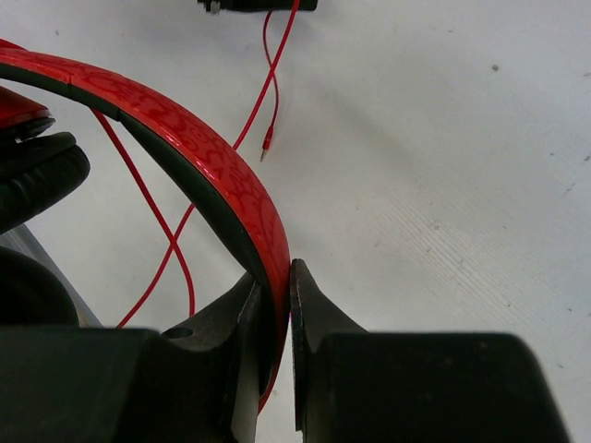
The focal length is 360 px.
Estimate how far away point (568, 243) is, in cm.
30.9
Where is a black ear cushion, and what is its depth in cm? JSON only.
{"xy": [38, 188], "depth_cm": 12.4}
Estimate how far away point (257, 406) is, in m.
0.116
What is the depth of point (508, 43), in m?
0.332
